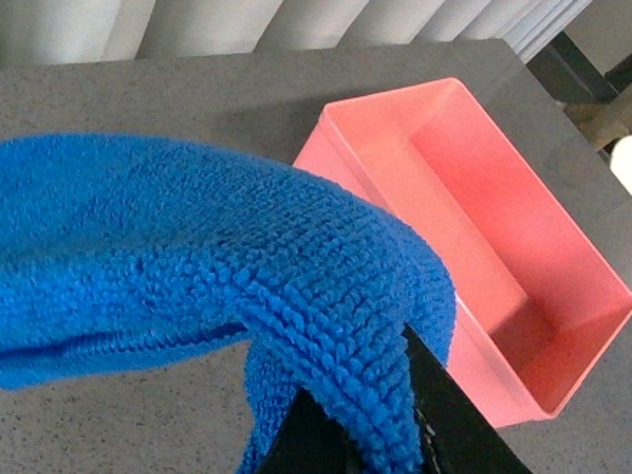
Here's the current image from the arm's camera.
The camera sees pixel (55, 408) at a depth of 15 inches.
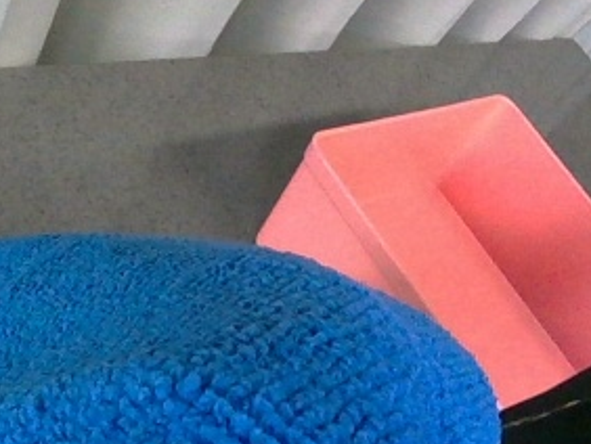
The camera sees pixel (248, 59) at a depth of 29 inches.
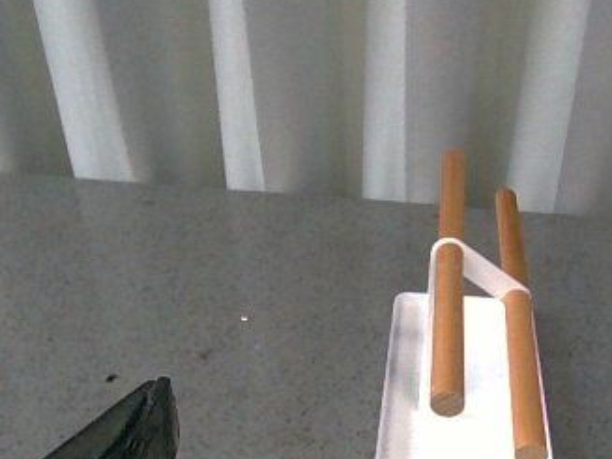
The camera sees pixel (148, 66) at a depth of 29 inches.
